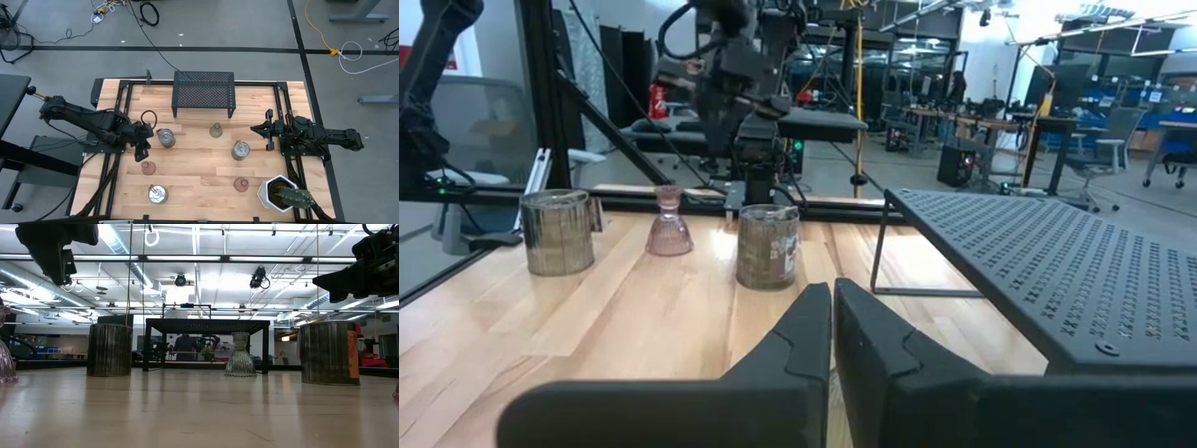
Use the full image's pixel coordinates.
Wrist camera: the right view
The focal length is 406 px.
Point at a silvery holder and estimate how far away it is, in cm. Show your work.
Location: (768, 247)
Opposite edges: (765, 289), (769, 203)
Size in pixels = sqrt((769 - 765)^2 + (289 - 203)^2) = 86 px
Physical size: about 10.7 cm
Depth = focal length * physical size / size in pixels = 406 * 10.7 / 86 = 50.5 cm
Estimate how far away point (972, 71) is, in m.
4.17
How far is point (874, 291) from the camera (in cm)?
51.5
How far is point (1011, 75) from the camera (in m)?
4.05
